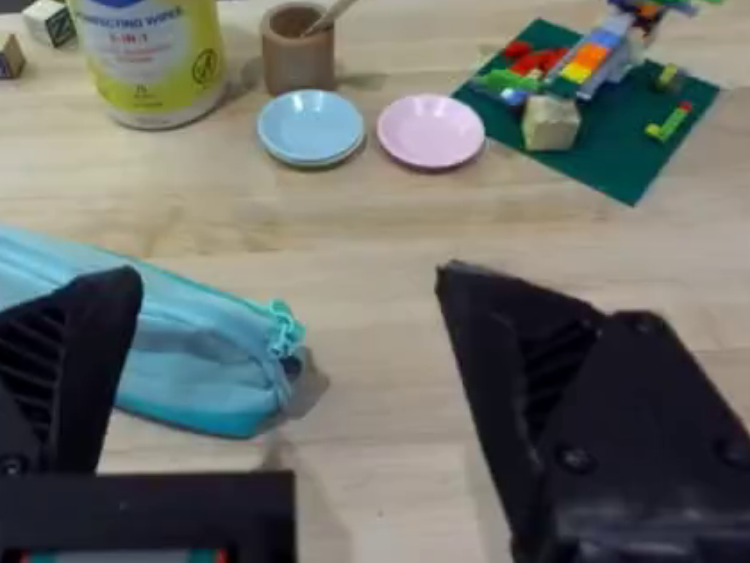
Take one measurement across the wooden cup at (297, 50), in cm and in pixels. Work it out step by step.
True span ≈ 7.0 cm
Edge pixels: (294, 2), (301, 88)
Span in pixels = √((301 - 294)² + (88 - 2)²) = 86 px
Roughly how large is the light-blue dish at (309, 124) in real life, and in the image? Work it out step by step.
True span ≈ 7.9 cm
Edge pixels: (258, 126), (363, 126)
Span in pixels = 363 - 258 = 105 px
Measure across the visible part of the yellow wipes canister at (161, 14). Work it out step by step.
True span ≈ 9.8 cm
Edge pixels: (77, 28), (214, 6)
Span in pixels = √((214 - 77)² + (28 - 6)²) = 139 px
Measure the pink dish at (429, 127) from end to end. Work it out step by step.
True span ≈ 7.9 cm
Edge pixels: (377, 132), (484, 132)
Span in pixels = 484 - 377 = 107 px
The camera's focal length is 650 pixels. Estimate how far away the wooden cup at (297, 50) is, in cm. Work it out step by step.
Distance from the camera = focal length × true span / span in pixels = 650 × 7.0 / 86 = 52.9 cm
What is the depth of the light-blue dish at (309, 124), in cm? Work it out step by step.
Distance from the camera = focal length × true span / span in pixels = 650 × 7.9 / 105 = 48.9 cm
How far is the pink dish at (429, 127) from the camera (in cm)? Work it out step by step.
Distance from the camera = focal length × true span / span in pixels = 650 × 7.9 / 107 = 48.0 cm
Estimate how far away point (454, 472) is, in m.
0.345
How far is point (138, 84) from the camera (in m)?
0.482
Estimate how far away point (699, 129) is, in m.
0.493
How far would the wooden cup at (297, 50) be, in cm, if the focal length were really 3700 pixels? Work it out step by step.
Distance from the camera = focal length × true span / span in pixels = 3700 × 7.0 / 86 = 301.2 cm
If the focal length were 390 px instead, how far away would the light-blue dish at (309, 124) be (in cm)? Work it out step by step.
Distance from the camera = focal length × true span / span in pixels = 390 × 7.9 / 105 = 29.3 cm
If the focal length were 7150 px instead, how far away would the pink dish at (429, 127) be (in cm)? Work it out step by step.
Distance from the camera = focal length × true span / span in pixels = 7150 × 7.9 / 107 = 527.9 cm
